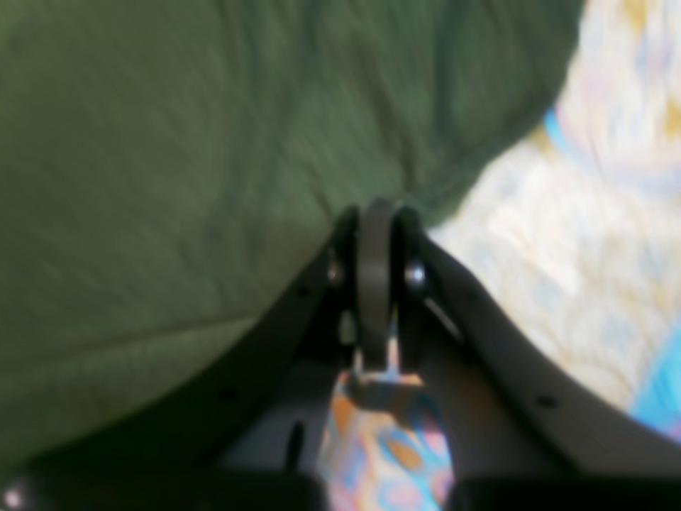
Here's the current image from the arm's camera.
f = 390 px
What's the depth of the T-shirt at pixel x=143, y=177 in this frame, in m? Number only.
Answer:
0.217
How far from the camera would you say the surface at x=399, y=184 is, in m? Number only.
Answer:
0.168
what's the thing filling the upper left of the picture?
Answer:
it's a piece of dark green fabric, possibly a shirt.
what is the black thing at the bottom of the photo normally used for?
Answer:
it's a gripper, used for grabbing and holding things.
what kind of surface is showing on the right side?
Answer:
it's a pale surface with a colourful pattern, with some blue, orange and pink in it.
Now find how far the T-shirt at pixel x=143, y=177 is from the surface at x=399, y=184. (Unit: m) Number only.
Answer:
0.138
the surface at x=490, y=353 or the surface at x=552, y=277 nearer to camera
Answer:
surface at x=490, y=353
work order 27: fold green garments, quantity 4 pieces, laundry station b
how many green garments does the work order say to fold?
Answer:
4 pieces
